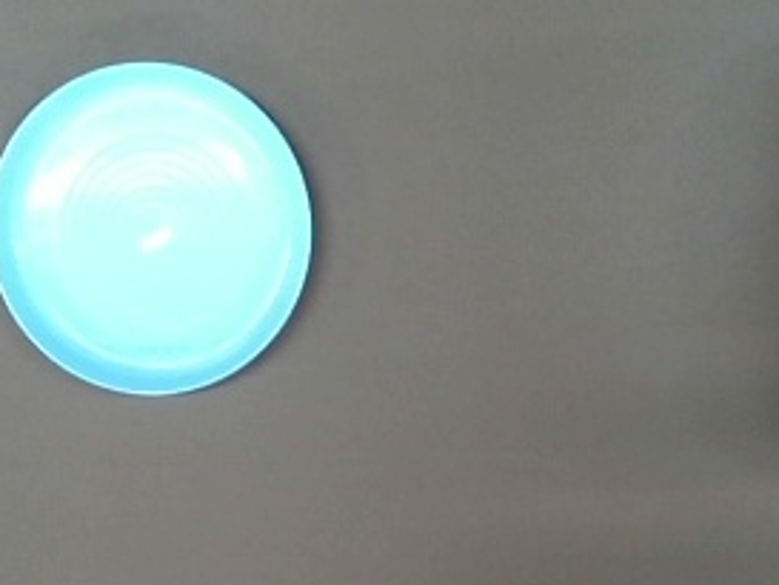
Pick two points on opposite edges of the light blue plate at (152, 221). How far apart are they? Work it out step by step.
Actual size ≈ 18.4 cm
Edges: (148, 64), (148, 395)
Size in pixels = 395 - 64 = 331 px
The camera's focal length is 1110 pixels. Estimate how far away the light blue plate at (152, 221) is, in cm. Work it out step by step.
Depth = focal length · actual size / size in pixels = 1110 · 18.4 / 331 = 61.7 cm
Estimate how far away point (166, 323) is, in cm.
64.1
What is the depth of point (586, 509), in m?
0.659
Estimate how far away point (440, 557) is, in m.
0.668
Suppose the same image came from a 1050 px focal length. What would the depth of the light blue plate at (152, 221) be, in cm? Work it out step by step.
Depth = focal length · actual size / size in pixels = 1050 · 18.4 / 331 = 58.4 cm
